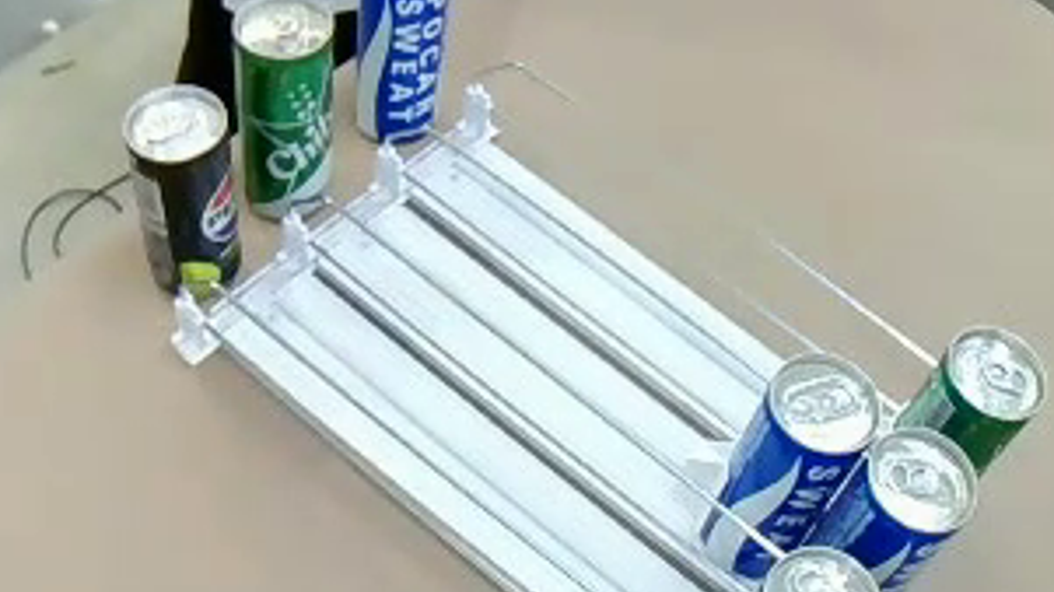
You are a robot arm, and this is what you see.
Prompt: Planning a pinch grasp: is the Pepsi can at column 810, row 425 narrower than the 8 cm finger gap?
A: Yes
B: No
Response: A

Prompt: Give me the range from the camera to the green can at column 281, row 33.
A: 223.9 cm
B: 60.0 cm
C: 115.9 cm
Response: B

